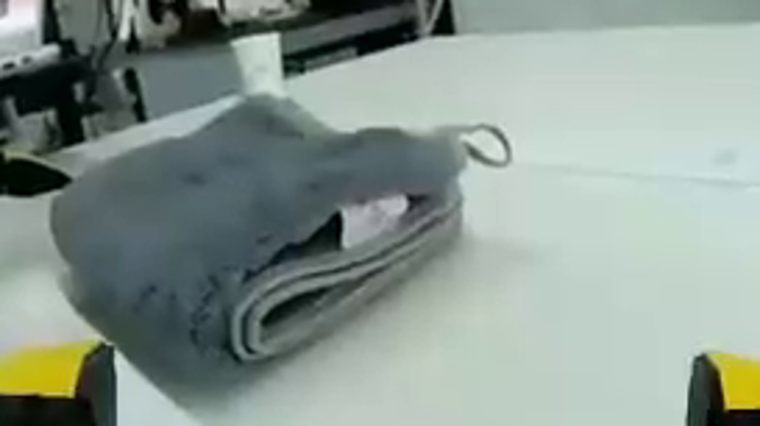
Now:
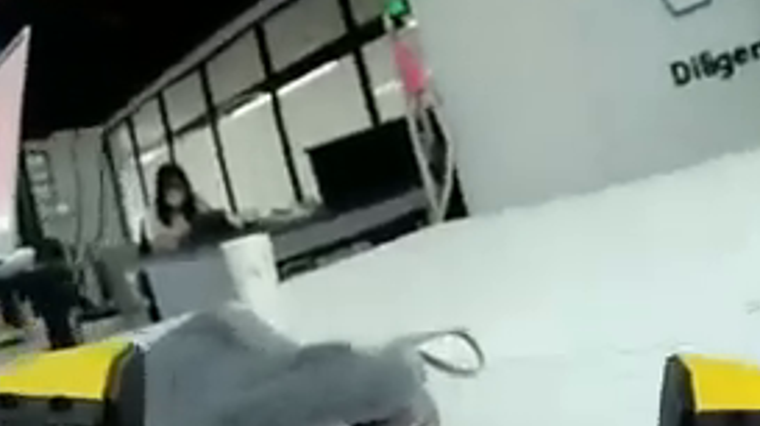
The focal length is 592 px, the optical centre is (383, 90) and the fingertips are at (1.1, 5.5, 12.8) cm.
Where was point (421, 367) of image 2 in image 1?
[462, 153]
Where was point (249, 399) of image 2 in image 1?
[318, 171]
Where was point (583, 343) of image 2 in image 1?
[587, 160]
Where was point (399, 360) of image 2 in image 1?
[447, 144]
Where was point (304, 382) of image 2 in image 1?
[366, 158]
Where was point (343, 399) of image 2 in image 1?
[402, 174]
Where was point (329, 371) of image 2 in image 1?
[388, 150]
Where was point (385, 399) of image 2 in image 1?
[433, 178]
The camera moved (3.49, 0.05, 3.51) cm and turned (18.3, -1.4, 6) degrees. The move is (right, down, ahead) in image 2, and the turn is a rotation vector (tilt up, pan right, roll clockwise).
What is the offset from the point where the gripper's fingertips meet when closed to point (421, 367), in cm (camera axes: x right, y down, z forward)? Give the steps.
In image 1: (462, 153)
Lens distortion: significant, but it mostly cancels in the depth
Corrected for the turn = (462, 153) rotated by (-18.3, 1.4, -6) degrees = (502, 348)
Shift in x = 502 - 421 = 81 px
Pixels from centre = 502 - 383 = 119 px
Depth = (focal length × move right - pixels from centre × move ahead) / shift = (592 × 3.49 - 119 × 3.51) / 81 = (2066.08 - 417.69) / 81 = 1648.39 / 81 = 20.4 cm
Right of the camera ≈ 1.4 cm
Down from the camera ≈ 10.4 cm
Offset = (right, down, depth) - fingertips = (1.4, 10.4, 20.4) - (1.1, 5.5, 12.8) = (0.3, 4.9, 7.6) cm
Would closing now pinch that exact spot? no
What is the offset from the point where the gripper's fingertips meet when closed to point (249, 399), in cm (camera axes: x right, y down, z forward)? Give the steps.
In image 1: (318, 171)
Lens distortion: too large to triangulate
Depth ≈ 17.1 cm
Right of the camera ≈ -4.4 cm
Down from the camera ≈ 10.1 cm
Offset = (right, down, depth) - fingertips = (-4.4, 10.1, 17.1) - (1.1, 5.5, 12.8) = (-5.5, 4.6, 4.3) cm
Would closing now pinch that exact spot? no
